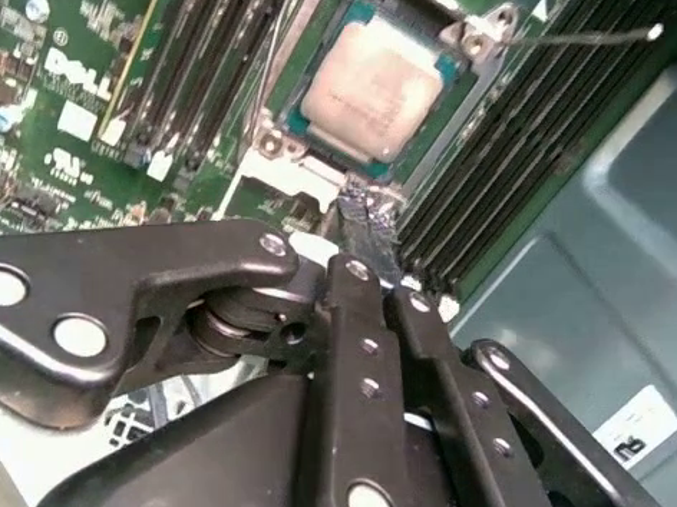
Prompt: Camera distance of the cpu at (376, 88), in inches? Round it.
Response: 8

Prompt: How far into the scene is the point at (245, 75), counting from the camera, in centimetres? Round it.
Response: 22

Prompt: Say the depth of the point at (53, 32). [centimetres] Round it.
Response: 21

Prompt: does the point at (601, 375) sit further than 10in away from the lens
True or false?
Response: False.

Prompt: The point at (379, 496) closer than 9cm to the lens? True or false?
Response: True.

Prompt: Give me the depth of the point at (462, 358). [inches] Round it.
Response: 5

